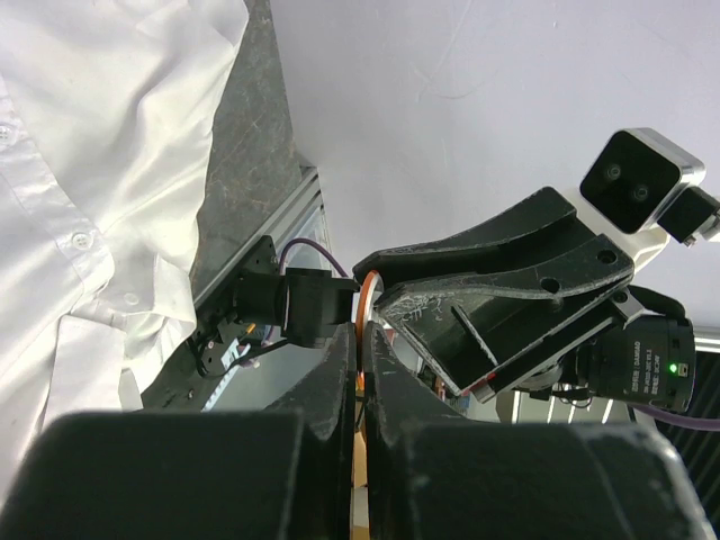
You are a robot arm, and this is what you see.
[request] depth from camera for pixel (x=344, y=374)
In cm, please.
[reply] about 9.8 cm
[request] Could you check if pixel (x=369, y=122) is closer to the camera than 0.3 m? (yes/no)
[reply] no
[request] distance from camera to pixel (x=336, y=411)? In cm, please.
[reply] about 7.7 cm
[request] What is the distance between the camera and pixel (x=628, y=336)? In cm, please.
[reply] about 25.8 cm
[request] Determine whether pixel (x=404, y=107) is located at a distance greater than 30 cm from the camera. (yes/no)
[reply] yes
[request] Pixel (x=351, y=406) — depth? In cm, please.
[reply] about 8.2 cm
